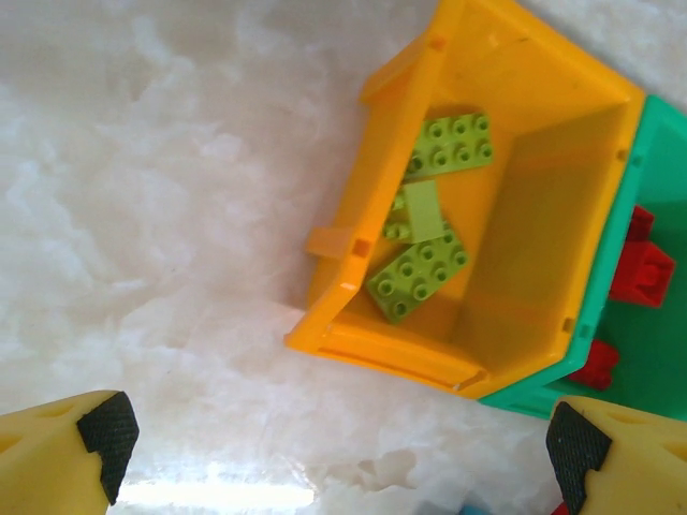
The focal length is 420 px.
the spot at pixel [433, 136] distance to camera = 24.0 centimetres
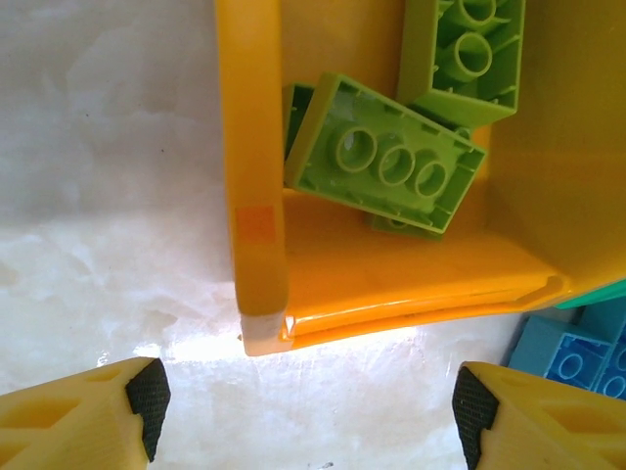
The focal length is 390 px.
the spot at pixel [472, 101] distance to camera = 11.4 centimetres
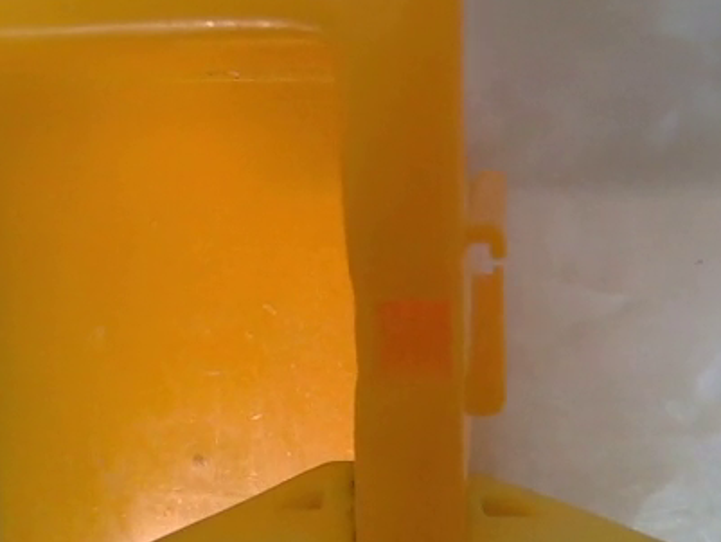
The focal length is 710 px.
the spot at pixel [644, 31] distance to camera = 12.3 centimetres
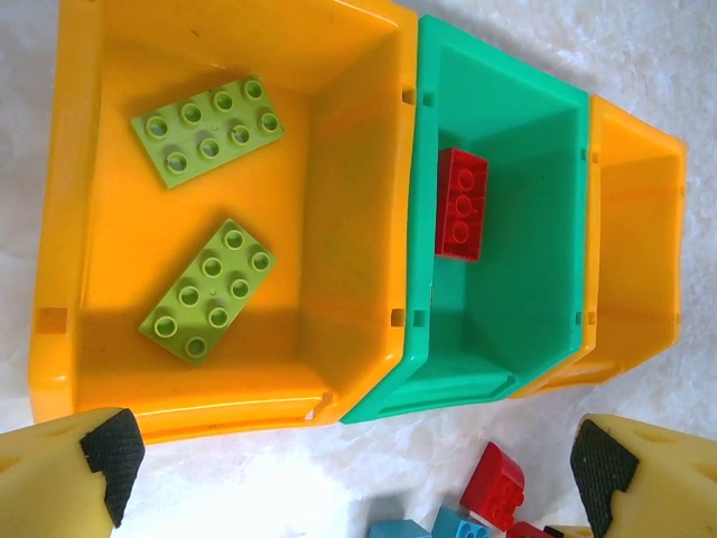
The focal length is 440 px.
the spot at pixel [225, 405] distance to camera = 17.3 centimetres
